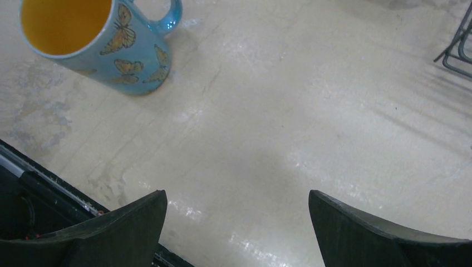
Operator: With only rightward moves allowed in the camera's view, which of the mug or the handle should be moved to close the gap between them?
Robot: the mug
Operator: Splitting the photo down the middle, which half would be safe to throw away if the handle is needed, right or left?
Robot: right
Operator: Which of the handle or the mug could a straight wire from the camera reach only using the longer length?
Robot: the handle
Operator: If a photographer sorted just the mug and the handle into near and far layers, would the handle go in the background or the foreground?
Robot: the background
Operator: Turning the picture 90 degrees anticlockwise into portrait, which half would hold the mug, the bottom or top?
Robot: bottom
